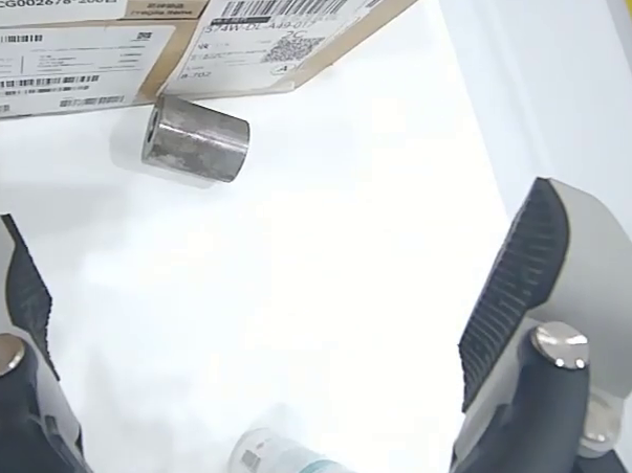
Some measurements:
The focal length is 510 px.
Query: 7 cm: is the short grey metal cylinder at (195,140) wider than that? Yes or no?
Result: No.
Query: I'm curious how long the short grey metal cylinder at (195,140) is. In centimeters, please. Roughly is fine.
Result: 5
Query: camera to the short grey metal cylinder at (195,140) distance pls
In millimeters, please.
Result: 266
